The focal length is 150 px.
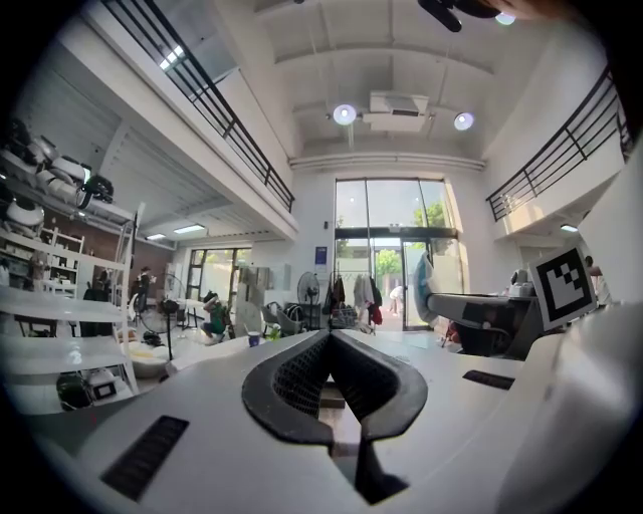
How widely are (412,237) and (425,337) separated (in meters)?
2.566

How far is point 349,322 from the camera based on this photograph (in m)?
2.587

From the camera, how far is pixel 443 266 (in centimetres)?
355.3

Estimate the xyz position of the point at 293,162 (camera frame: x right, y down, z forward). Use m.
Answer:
(-0.988, -2.841, 4.089)

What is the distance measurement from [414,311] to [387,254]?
1.670 metres

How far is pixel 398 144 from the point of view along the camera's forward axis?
12.662ft

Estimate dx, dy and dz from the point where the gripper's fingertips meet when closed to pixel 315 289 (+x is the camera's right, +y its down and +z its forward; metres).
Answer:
(-0.232, 0.642, 3.008)

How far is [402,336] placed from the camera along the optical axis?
309.0 cm

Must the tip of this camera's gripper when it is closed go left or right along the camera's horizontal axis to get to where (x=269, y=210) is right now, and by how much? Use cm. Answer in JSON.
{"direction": "left", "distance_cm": 110.5}

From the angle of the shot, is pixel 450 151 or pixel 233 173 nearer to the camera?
pixel 233 173

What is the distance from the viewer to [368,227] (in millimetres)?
4029

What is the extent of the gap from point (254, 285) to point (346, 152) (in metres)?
4.650

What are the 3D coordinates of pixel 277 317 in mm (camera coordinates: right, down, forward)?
(-718, 903, 2085)

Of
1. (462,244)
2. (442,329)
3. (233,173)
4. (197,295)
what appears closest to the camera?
(233,173)

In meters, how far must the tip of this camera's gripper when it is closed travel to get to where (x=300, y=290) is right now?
3.557

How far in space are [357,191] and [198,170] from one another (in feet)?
12.996

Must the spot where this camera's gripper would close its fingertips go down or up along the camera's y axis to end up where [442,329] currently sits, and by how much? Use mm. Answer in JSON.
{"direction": "down", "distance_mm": 1575}

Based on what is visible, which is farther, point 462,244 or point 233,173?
point 462,244

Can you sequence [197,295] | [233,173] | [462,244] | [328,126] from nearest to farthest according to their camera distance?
[233,173]
[462,244]
[328,126]
[197,295]

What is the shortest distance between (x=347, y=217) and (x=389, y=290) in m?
2.294

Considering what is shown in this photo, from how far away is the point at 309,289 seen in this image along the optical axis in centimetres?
302.4

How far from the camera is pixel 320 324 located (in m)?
3.500

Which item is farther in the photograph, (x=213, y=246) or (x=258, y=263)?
(x=213, y=246)

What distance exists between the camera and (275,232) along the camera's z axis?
3408 mm

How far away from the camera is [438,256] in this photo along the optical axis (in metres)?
3.624

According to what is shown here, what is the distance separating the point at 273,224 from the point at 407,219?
3500mm

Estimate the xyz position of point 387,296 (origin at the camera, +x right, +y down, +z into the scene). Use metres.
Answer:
(1.551, 1.035, 3.680)
